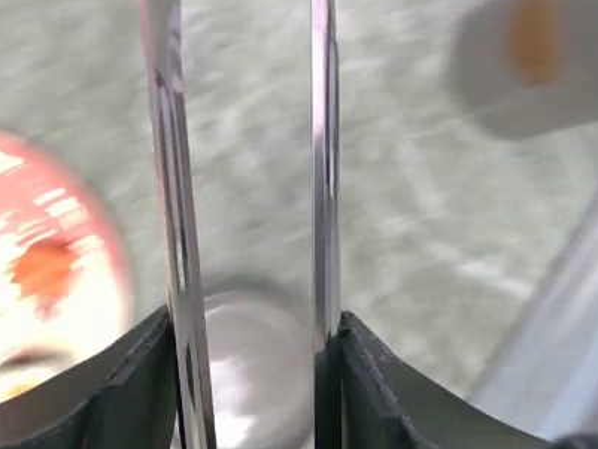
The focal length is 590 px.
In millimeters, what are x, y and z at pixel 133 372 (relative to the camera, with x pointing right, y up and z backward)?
(-28, -25, -98)

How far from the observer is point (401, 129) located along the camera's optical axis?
0.414 m

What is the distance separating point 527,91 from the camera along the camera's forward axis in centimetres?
36.5

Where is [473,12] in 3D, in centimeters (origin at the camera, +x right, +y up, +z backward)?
(12.3, 14.9, -42.2)

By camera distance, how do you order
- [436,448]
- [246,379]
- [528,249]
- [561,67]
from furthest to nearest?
[528,249], [246,379], [561,67], [436,448]

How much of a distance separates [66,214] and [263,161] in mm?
127

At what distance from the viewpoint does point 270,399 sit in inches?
14.56

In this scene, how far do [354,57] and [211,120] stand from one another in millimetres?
109

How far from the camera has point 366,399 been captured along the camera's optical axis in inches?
3.70

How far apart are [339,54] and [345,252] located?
13.4 cm

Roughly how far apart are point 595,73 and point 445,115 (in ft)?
0.403

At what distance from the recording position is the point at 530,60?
0.347m

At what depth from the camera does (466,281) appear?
1.405 ft

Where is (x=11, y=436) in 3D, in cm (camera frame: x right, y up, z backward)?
(-3.4, -2.5, -6.7)

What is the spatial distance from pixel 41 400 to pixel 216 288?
0.952 ft

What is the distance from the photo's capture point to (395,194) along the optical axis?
0.412 meters

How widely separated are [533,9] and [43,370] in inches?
13.83

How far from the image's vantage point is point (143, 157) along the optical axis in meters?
0.361

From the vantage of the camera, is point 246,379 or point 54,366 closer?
point 54,366

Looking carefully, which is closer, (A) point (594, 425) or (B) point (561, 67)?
(B) point (561, 67)

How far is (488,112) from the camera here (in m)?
0.409

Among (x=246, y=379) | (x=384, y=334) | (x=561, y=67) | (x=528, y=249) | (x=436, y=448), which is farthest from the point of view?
(x=528, y=249)

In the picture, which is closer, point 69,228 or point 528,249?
point 69,228
